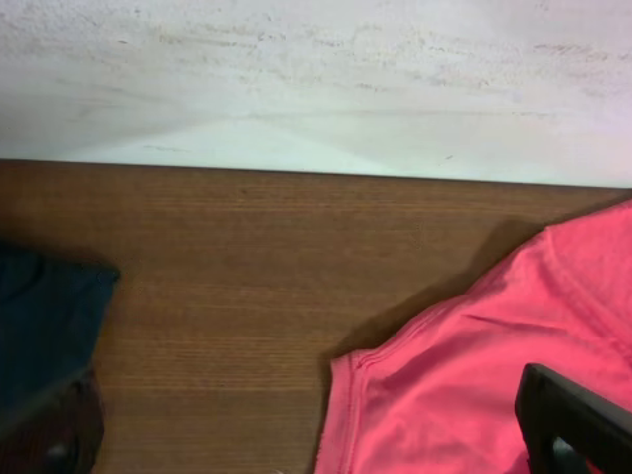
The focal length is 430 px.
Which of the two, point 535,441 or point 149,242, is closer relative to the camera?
point 535,441

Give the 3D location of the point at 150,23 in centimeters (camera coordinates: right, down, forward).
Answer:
(-6.5, -8.4, 16.6)

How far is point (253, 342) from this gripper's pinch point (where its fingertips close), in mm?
186

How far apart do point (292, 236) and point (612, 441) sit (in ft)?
0.785

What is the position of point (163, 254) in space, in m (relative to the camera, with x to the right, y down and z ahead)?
(-0.100, 0.012, 0.280)

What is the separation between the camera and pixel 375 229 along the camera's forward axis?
306 mm

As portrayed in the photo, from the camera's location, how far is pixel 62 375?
0.228 meters

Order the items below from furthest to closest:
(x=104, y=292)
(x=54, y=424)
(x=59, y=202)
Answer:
(x=59, y=202)
(x=104, y=292)
(x=54, y=424)

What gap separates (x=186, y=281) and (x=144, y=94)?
0.119m

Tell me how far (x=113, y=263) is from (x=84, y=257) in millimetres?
19

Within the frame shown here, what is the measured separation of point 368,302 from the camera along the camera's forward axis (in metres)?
0.291

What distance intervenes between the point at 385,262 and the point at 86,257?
0.198 metres

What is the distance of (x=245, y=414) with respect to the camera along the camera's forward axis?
0.861ft

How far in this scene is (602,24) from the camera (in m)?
0.170

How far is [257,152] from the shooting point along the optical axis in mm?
278

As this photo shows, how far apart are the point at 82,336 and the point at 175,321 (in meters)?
0.053

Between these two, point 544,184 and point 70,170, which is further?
point 544,184

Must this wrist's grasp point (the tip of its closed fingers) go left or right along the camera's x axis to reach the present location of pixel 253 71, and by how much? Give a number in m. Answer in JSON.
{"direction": "left", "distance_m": 0.027}

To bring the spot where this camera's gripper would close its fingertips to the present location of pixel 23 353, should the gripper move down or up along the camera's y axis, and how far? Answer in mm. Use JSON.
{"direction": "down", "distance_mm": 25}

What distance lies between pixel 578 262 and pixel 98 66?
338 mm

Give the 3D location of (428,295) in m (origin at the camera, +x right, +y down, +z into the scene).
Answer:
(0.079, 0.041, 0.299)

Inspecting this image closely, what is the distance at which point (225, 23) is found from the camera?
16.7 cm

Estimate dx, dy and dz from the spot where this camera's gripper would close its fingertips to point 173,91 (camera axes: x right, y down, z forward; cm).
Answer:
(-6.9, -10.6, 11.6)

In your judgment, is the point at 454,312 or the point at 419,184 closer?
the point at 454,312

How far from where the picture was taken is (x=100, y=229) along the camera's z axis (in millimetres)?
278

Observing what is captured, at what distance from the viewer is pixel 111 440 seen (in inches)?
9.76

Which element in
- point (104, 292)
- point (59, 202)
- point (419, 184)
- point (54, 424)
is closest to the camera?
point (54, 424)
